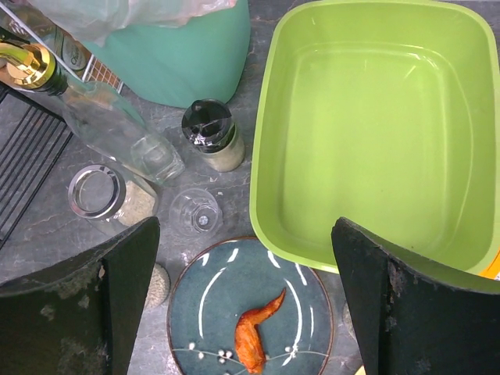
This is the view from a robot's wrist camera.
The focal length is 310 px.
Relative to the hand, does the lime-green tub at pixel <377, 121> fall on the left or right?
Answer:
right
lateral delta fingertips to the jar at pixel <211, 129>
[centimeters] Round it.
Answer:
left by 4 centimeters
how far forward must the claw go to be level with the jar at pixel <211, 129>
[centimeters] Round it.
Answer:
20 centimeters
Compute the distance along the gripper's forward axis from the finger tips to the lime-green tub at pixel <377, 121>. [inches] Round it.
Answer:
11 inches
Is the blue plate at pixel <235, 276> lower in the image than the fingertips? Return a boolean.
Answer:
true
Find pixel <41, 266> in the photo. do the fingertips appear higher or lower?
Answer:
higher
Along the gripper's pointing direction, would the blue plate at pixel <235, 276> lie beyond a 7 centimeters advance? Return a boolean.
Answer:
true
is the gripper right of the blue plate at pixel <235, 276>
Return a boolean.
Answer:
true
